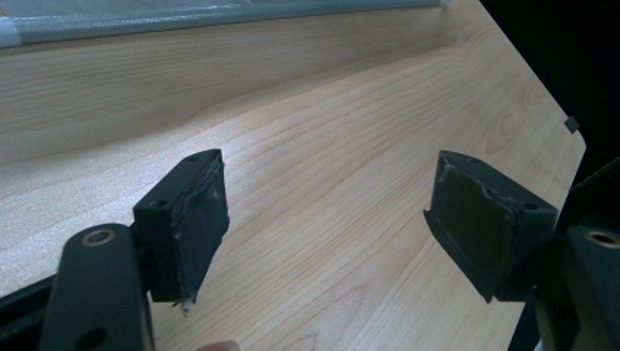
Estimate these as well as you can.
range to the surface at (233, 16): 21 centimeters
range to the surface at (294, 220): 17 centimeters
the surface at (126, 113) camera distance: 15 centimeters
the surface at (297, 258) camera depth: 16 centimeters
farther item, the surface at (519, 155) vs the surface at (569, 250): the surface at (519, 155)
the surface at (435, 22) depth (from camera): 38 centimeters
